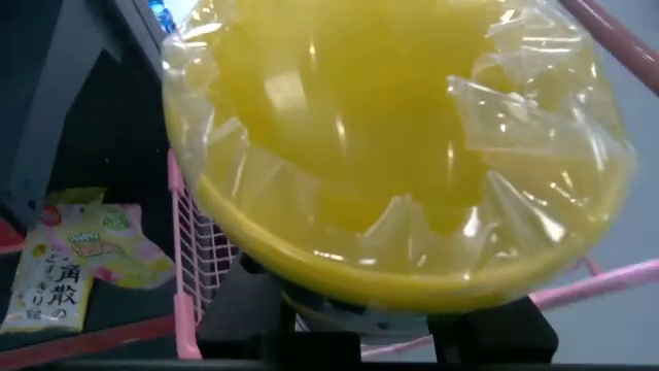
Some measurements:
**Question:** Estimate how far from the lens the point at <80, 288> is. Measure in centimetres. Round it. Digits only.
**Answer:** 59

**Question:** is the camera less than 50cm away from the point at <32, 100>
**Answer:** Yep.

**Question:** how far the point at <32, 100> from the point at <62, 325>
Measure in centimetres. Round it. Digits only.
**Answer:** 47

